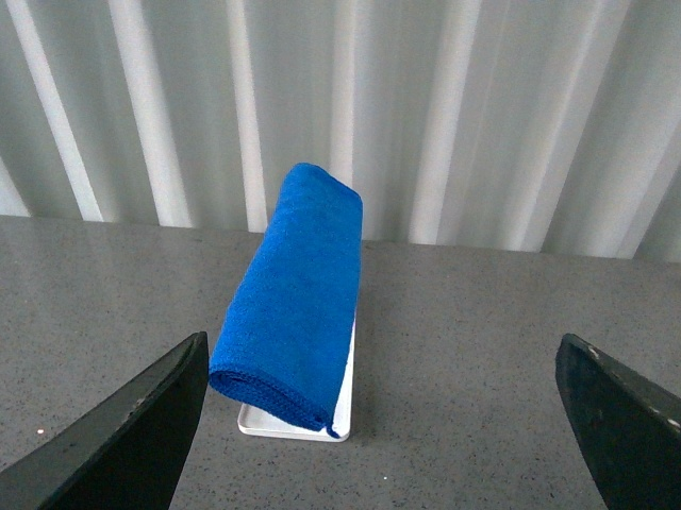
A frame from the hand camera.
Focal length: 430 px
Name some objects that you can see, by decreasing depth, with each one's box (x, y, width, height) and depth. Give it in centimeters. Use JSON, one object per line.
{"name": "white curtain", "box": [0, 0, 681, 261], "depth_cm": 60.4}
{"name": "white plastic tray", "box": [237, 324, 118, 118], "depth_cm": 40.2}

